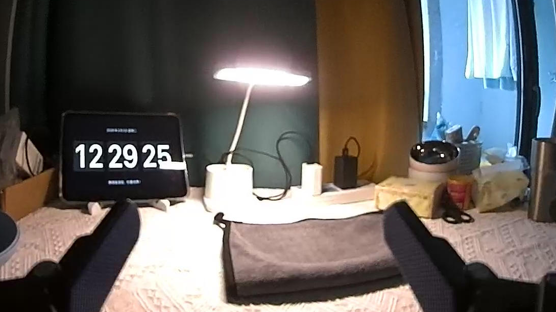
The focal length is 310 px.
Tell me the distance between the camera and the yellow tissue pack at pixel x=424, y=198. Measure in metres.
Approximately 0.499 m
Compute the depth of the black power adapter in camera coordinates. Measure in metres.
Approximately 0.629 m
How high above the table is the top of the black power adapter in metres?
Approximately 0.090 m
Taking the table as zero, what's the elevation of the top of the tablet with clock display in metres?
Approximately 0.155 m
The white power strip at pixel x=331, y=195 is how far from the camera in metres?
Approximately 0.608 m
